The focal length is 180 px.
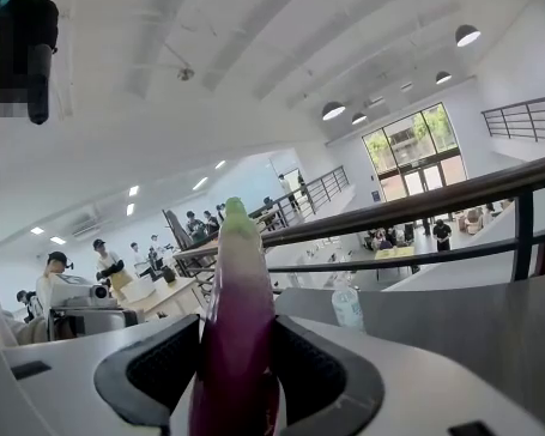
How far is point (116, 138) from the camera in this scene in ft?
6.168

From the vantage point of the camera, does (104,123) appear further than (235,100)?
No

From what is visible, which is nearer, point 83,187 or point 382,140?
point 83,187

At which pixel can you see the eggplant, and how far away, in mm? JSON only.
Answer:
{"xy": [235, 349], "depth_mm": 83}

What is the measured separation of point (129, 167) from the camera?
2005 millimetres

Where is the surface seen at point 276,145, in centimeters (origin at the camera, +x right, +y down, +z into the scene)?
(12.8, -188.3, 460.5)

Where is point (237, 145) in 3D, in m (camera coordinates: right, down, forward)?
(-0.678, -1.503, 3.559)

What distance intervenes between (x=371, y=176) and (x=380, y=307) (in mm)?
6988

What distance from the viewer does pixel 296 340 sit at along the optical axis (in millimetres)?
82

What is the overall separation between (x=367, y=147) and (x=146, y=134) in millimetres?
6879

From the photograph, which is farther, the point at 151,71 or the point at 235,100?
the point at 235,100

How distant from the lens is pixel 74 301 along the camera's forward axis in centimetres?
13.5

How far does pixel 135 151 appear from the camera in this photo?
2084mm

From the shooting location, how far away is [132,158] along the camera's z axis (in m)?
2.037

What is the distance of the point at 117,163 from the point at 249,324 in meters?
2.854

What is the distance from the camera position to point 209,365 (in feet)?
0.262

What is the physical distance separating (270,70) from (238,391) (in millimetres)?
4536

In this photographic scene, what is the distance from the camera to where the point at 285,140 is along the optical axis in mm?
4772
